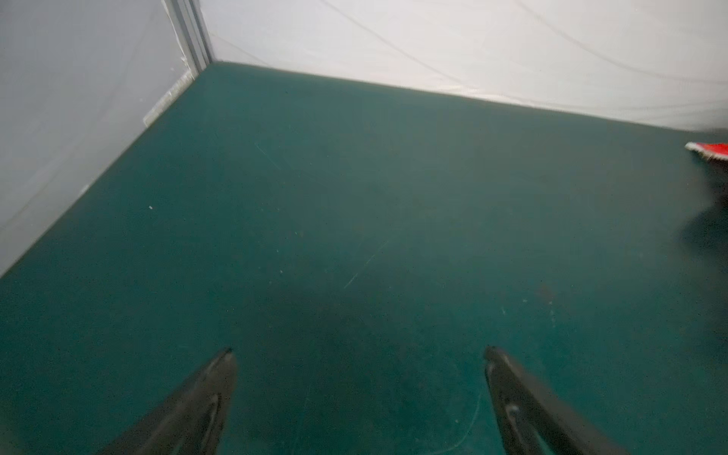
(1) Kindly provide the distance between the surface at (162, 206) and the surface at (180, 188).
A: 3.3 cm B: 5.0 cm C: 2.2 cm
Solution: C
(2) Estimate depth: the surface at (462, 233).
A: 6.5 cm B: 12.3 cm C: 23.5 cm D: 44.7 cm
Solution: C
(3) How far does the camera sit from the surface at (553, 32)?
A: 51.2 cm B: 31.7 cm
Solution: B
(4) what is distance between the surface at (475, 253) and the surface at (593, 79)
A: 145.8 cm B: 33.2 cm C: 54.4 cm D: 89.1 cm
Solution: B
